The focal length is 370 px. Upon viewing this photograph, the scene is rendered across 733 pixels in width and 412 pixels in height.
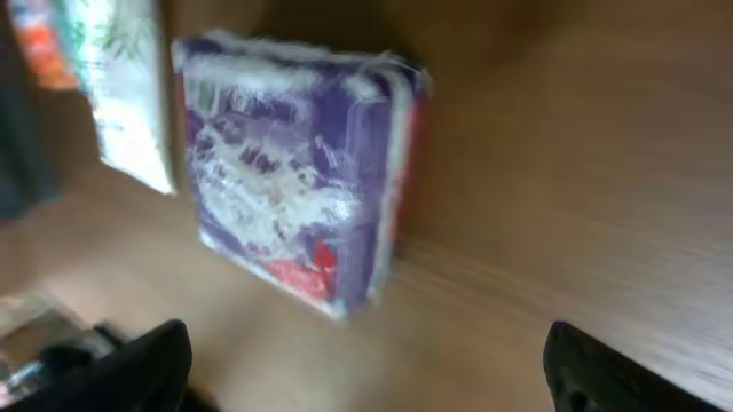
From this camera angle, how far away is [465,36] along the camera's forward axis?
0.527 feet

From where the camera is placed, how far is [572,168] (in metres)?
0.156

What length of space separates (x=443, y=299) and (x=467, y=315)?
0.016m

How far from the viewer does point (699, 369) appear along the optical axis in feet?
0.508

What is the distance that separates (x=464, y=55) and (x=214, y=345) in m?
0.406

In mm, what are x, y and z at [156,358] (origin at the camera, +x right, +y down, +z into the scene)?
(-46, 34, 82)

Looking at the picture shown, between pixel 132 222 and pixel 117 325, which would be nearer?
pixel 132 222

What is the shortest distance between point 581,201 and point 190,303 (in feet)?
1.332

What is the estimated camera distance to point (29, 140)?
47.2cm

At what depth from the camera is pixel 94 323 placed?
700 millimetres

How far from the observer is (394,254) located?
8.89 inches

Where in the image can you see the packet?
(298,195)

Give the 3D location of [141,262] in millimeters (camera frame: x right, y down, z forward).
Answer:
(-276, 72, 459)

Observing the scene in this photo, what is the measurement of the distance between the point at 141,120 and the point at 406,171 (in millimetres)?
218

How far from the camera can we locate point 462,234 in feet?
0.642

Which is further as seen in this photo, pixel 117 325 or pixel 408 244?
pixel 117 325

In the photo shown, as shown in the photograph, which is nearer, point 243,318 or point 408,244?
point 408,244

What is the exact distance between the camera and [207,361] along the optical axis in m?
0.451
